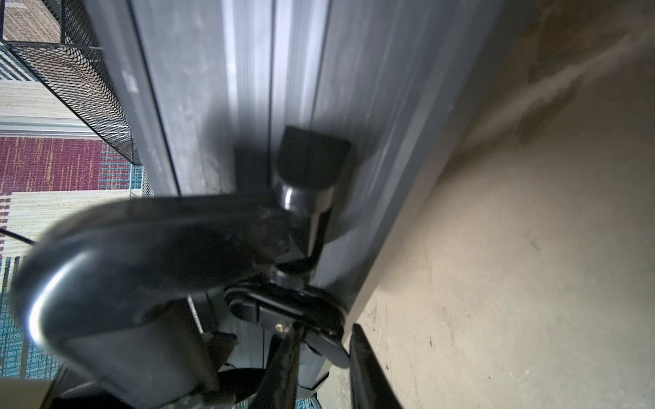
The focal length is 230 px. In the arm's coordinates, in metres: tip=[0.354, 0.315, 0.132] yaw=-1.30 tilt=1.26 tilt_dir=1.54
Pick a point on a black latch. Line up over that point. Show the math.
Black latch: pixel (283, 307)
Spot straight below the gripper: (325, 333)
Offset right in the picture ≈ -0.009 m
Offset up in the picture ≈ 0.010 m
Picture right, in the arm's axes = (cos(yaw), sin(yaw)) = (cos(-1.30), sin(-1.30)) = (0.267, -0.964)
Picture up, in the arm's axes = (-sin(yaw), cos(yaw)) = (0.964, 0.267)
Move = offset right * picture right + offset up * picture up = -0.009 * (0.267, -0.964) + 0.010 * (0.964, 0.267) = (0.007, 0.011) m
Target = tip + move = (0.354, 0.315) + (0.007, 0.011) = (0.361, 0.326) m
Distance to move = sqrt(0.007^2 + 0.011^2) = 0.013 m
Lined up before the move (within 0.02 m)? 0.013 < 0.02, so yes
